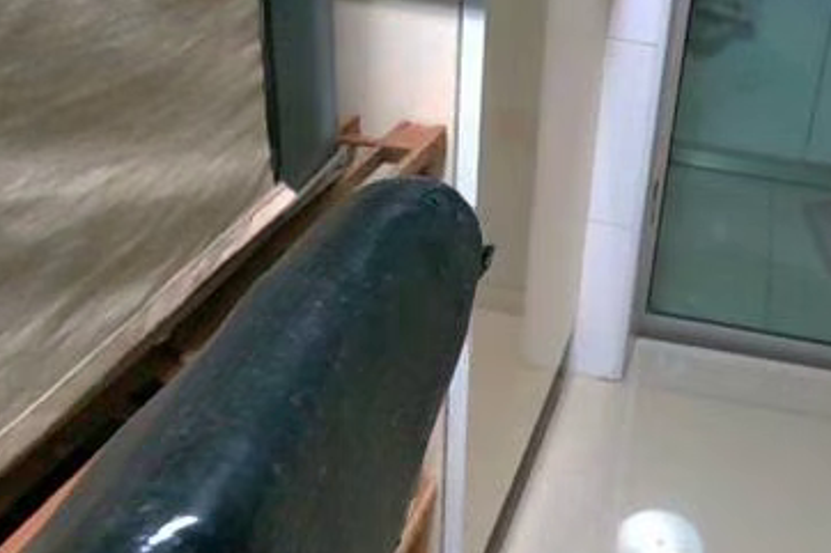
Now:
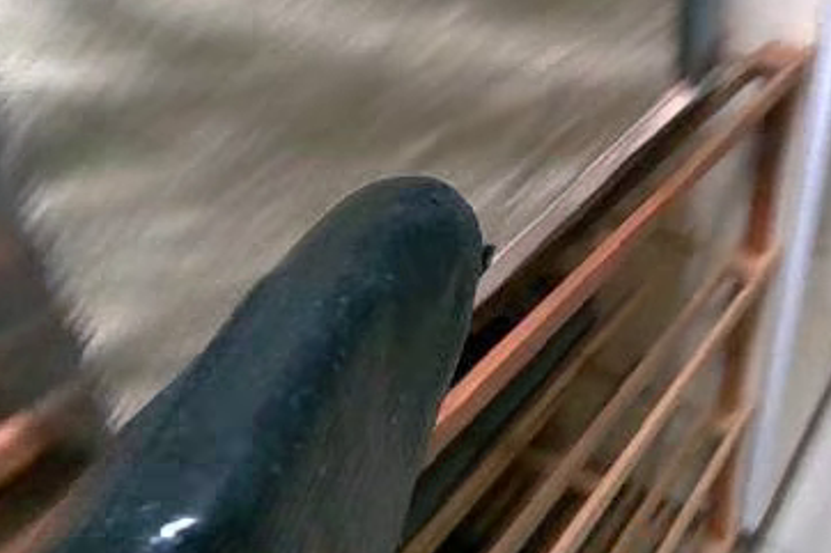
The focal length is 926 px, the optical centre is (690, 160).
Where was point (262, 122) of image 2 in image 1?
out of view
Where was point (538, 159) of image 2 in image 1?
[89, 287]
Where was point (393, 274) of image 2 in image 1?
on the gripper
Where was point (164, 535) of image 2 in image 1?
on the gripper
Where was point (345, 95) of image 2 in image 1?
out of view
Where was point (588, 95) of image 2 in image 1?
[154, 211]
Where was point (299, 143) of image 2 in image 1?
out of view
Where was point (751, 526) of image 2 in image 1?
out of view
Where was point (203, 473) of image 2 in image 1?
on the gripper
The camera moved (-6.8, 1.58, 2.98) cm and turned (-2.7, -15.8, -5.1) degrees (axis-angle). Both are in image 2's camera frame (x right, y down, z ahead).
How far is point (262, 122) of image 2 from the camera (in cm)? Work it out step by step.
Same point in image 1: out of view, so can't triangulate
Depth by eye ≈ 25.8 cm
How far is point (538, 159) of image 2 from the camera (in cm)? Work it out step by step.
Same point in image 1: (89, 287)
Lens distortion: small
Without the rotation = (89, 287) rotated by (2.7, 15.8, 5.1) degrees = (399, 193)
Shift in x = 399 - 538 = -139 px
Pixels from centre = 399 - 690 = -291 px
Depth = (focal length * move right - pixels from centre * move ahead) / shift = (926 * (-6.8) - (-291) * 2.98) / (-139) = (-6296.8 - (-867.18)) / (-139) = -5429.62 / (-139) = 39.1 cm
